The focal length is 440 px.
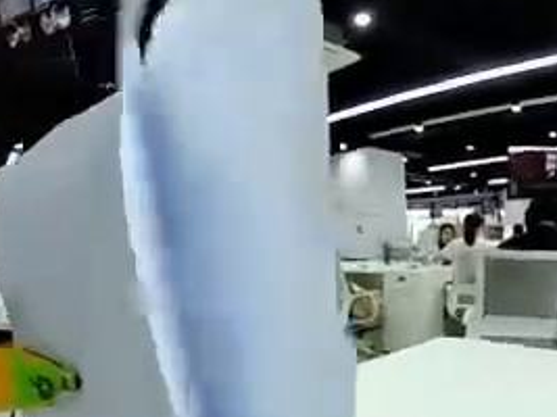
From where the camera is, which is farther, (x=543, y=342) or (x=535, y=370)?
(x=543, y=342)

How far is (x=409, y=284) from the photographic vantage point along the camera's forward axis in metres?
3.550

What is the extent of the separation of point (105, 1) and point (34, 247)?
59.1 centimetres

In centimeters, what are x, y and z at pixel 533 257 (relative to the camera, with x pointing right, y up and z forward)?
(101.5, -16.5, 152.7)

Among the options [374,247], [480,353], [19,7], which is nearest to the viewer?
[19,7]

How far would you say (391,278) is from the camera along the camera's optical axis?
3.668 meters

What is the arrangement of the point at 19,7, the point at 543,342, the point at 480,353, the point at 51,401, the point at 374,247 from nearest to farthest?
the point at 51,401
the point at 19,7
the point at 480,353
the point at 543,342
the point at 374,247

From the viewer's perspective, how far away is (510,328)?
5.302 feet

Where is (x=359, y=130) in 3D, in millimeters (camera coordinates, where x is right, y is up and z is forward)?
(1122, 1078, 5906)

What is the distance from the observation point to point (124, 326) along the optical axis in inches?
6.65

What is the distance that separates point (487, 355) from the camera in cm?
82.5

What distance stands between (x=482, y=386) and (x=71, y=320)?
2.260 feet

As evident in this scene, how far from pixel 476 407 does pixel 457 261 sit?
10.255ft

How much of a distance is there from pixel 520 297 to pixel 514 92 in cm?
420.9

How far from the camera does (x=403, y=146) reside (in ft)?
20.543

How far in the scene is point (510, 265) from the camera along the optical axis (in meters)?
1.636

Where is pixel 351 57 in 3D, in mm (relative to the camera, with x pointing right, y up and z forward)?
(607, 1224, 3384)

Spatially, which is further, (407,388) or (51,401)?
(407,388)

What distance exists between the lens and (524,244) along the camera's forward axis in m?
1.709

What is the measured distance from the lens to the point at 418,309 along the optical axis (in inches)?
137.81

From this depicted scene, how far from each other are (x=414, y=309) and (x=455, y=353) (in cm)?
279.6

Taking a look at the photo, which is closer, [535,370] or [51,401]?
[51,401]

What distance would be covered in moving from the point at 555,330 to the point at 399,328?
7.114ft
